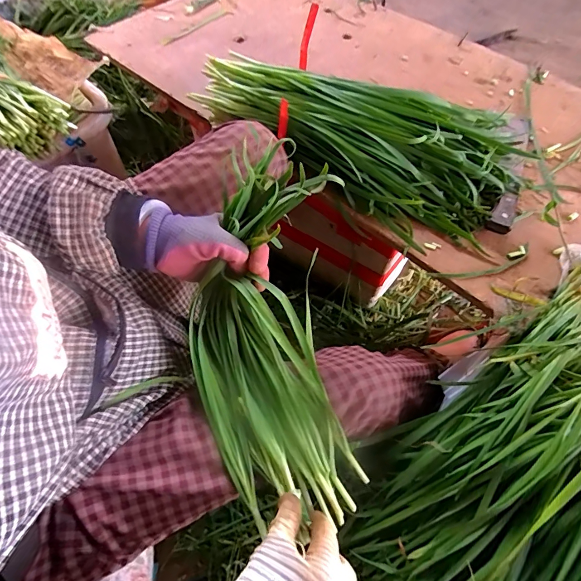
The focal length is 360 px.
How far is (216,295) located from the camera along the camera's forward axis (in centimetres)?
38.5

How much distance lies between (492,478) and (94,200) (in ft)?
1.550

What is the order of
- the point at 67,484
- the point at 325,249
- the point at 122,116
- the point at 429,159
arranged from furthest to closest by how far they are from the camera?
1. the point at 122,116
2. the point at 325,249
3. the point at 429,159
4. the point at 67,484

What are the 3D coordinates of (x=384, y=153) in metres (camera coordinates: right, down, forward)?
(0.123, -0.180, 0.476)

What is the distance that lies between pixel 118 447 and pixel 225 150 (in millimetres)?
341

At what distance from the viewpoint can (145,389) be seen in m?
0.381

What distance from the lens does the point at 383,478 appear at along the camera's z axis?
438 mm

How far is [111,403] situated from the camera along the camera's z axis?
1.154 ft

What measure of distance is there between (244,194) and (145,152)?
0.790 meters

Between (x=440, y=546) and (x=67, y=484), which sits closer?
(x=67, y=484)

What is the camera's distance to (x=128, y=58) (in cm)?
69.5

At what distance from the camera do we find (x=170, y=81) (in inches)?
25.54

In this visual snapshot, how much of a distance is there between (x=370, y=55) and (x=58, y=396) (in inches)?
31.15

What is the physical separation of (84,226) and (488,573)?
0.490 metres

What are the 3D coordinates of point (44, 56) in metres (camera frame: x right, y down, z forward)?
(-0.461, -0.438, 0.678)

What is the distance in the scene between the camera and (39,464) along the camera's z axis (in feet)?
0.827

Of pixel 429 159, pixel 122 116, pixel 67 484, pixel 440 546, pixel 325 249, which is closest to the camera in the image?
pixel 67 484

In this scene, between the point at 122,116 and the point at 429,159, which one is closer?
the point at 429,159

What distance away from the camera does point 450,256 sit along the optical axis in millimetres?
463

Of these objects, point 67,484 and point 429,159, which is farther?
point 429,159

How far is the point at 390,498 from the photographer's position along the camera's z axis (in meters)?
0.418

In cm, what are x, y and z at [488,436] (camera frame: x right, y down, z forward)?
(20.5, 15.1, 37.5)

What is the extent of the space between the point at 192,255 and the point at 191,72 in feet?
1.566
